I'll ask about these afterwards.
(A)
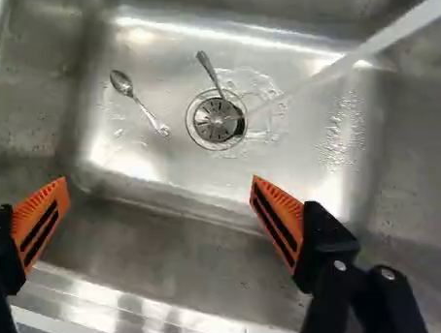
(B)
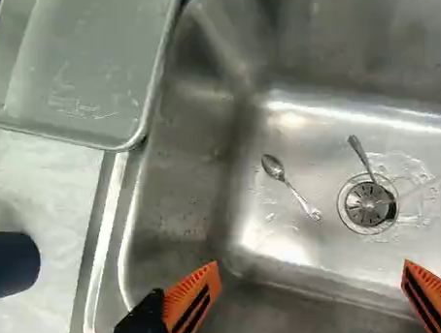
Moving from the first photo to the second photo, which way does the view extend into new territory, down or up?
up

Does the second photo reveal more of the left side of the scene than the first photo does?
yes

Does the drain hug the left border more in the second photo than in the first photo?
no

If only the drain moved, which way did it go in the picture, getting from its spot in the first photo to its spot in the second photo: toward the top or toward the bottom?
toward the bottom

